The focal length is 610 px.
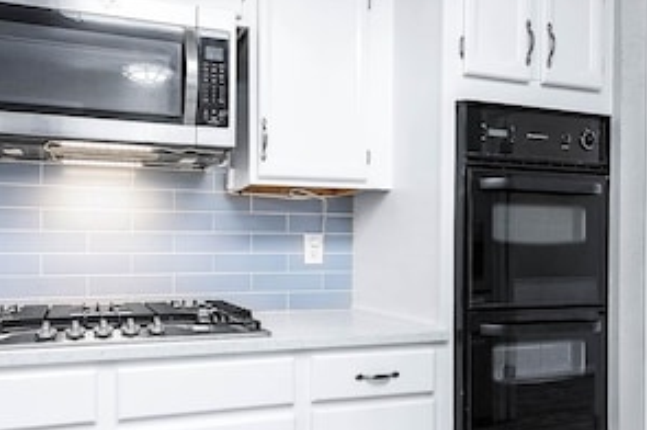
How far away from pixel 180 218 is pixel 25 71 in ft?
2.56

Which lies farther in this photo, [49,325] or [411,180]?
[411,180]

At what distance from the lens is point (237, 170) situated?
224cm

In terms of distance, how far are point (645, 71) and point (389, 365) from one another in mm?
1394

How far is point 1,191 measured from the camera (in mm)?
2019

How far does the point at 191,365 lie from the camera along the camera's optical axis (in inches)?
64.9

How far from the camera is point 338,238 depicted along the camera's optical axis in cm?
260

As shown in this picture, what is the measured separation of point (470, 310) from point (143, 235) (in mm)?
1197

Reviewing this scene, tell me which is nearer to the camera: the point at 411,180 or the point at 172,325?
the point at 172,325

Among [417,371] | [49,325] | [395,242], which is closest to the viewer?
[49,325]

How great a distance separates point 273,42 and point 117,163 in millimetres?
693

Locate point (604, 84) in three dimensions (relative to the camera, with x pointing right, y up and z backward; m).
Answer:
(1.02, 0.47, -2.37)

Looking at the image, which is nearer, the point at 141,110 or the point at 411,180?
the point at 141,110

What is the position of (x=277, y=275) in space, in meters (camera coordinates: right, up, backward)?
(-0.20, -0.25, -2.47)

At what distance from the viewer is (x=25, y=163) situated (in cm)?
206

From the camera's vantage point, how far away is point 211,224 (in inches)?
92.4

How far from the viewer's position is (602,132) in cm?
230

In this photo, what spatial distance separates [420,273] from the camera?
217 centimetres

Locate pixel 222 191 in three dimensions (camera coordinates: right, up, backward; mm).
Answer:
(-405, 84, -2368)

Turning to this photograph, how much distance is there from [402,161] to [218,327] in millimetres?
951

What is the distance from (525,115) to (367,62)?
0.59 meters

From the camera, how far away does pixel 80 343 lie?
1542 millimetres

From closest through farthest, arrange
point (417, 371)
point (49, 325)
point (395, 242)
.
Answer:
1. point (49, 325)
2. point (417, 371)
3. point (395, 242)
